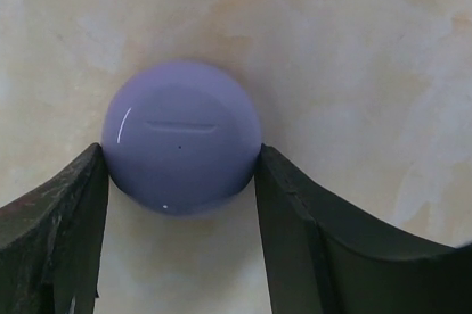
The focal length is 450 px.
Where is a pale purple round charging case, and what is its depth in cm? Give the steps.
Pixel: (180, 141)
Opposite edges: (111, 173), (250, 103)
Size in pixels = sqrt((250 - 111)^2 + (173 - 103)^2) = 156 px
True size: about 4.6 cm
Depth = focal length * true size / size in pixels = 450 * 4.6 / 156 = 13.3 cm
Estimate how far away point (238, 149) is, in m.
0.131
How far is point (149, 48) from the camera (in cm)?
14.9
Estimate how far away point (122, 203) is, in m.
0.154
